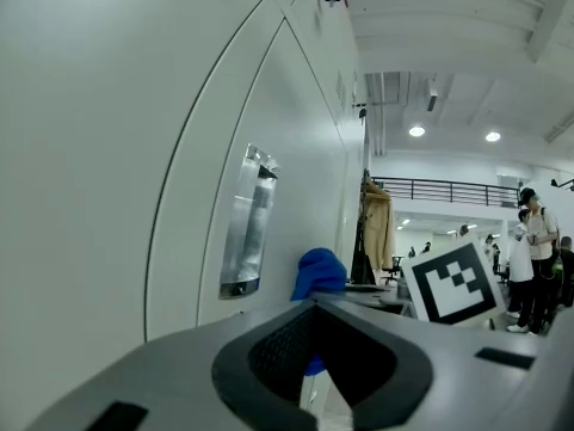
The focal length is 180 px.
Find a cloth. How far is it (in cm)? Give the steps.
Position in the image: (318, 271)
Edges: (296, 277), (342, 266)
Apparent size = √((342 − 296)² + (277 − 266)²) = 47 px
Real size ≈ 5.5 cm
Distance from the camera = focal length × real size ÷ apparent size = 180 × 5.5 ÷ 47 = 21.1 cm
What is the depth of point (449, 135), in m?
4.316
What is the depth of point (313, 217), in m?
0.238
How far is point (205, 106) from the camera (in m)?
0.082
